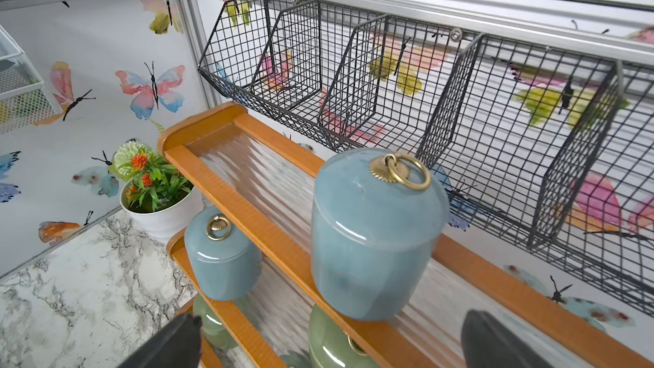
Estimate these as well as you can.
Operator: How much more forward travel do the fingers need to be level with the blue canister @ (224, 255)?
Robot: 14.3 centimetres
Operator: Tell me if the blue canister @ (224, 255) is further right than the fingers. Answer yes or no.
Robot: No
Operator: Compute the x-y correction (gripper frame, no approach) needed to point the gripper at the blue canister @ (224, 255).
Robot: Left: 9.8 centimetres; down: 9.9 centimetres
